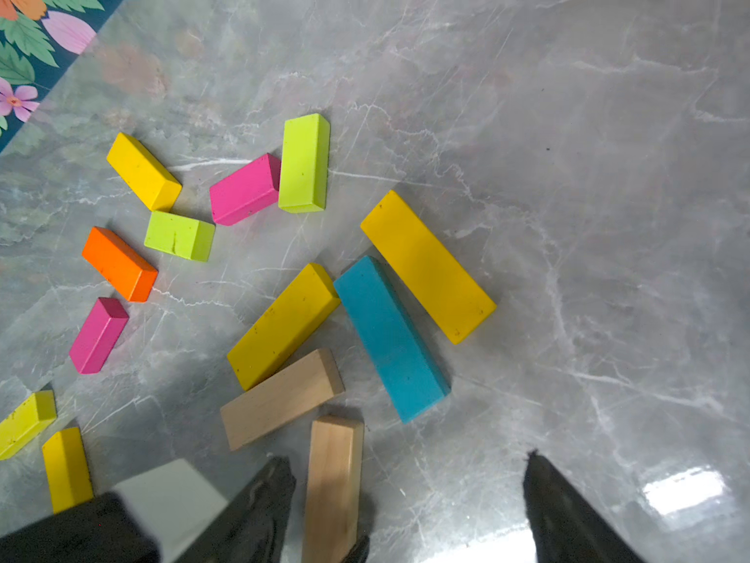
### Where's the magenta block at (243, 190) relative to you, gripper frame, all three ways, in centimetres?
Left 11.4cm, then up 4.0cm, then forward 18.7cm.

### Where's the lime block at (303, 163) relative to you, gripper frame, all three ways, in centimetres?
Left 6.4cm, then up 5.9cm, then forward 17.7cm.

### If we only count the gripper's forward direction, how far is the orange block at (118, 264) from the fingertips, in centimetres?
20.5cm.

### State the lateral offset of the orange block at (118, 264) with respect to the gripper tips. Measure in centimetres.
Left 24.6cm.

